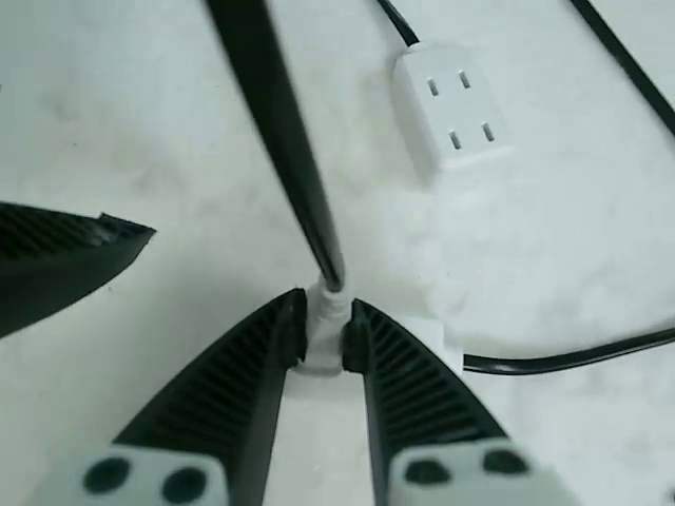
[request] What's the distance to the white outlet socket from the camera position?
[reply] Approximately 165 millimeters.
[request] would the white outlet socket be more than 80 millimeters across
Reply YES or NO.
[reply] NO
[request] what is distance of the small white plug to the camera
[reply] 124 millimeters.
